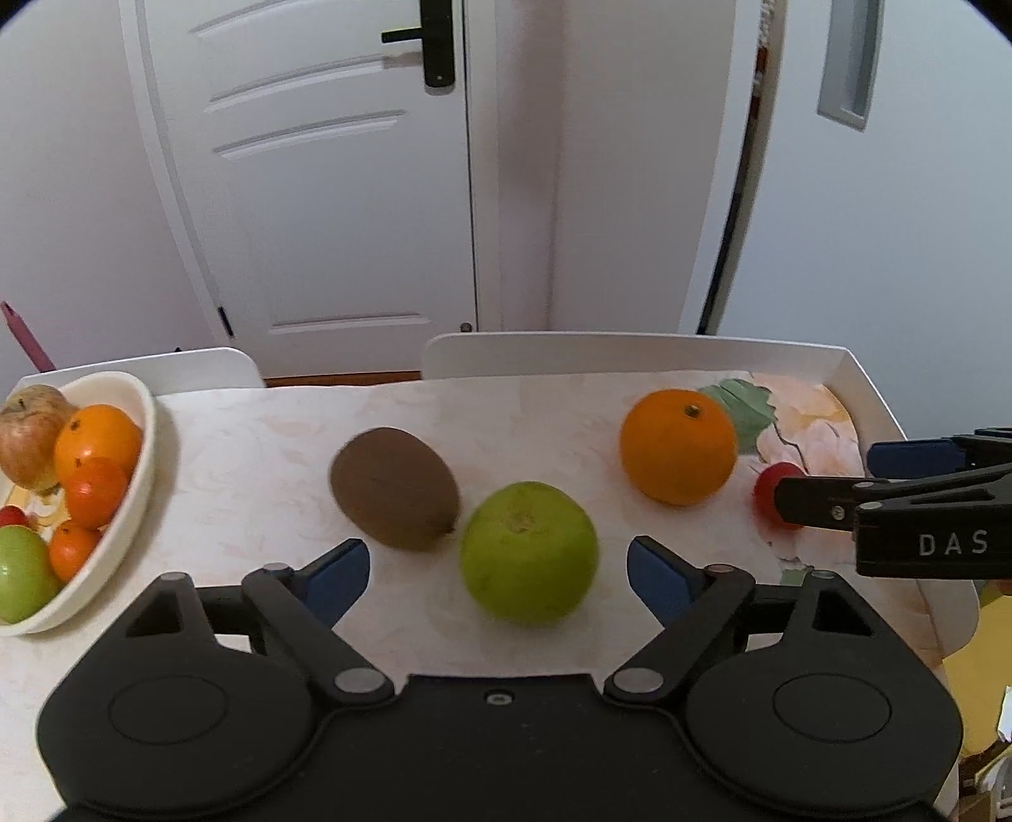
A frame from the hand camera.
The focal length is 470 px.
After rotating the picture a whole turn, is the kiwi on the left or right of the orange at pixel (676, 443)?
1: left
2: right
1
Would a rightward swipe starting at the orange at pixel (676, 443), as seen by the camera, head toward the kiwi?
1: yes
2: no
2
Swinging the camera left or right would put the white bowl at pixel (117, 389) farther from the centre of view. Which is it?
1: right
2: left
1
